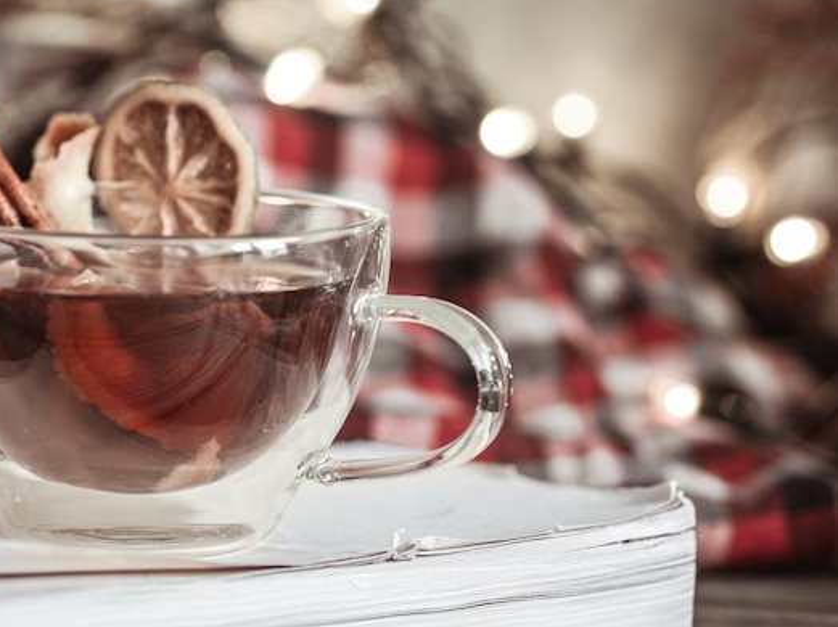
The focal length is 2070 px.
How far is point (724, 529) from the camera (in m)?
0.591
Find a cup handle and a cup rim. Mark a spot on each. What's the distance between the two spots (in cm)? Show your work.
Cup handle: pixel (484, 373), depth ≈ 40.1 cm
Cup rim: pixel (111, 238), depth ≈ 37.4 cm
Gap in the image plane ≈ 7.4 cm
Depth gap = 40.1 − 37.4 = 2.7 cm
Total distance = √(gap in the image plane² + depth gap²) = √(7.4² + 2.7²) = 7.9 cm
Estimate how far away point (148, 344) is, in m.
0.384
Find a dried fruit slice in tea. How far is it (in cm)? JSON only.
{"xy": [176, 163], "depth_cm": 44.5}
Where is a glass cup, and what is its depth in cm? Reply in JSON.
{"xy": [160, 364], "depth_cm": 38.6}
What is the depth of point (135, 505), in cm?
39.9
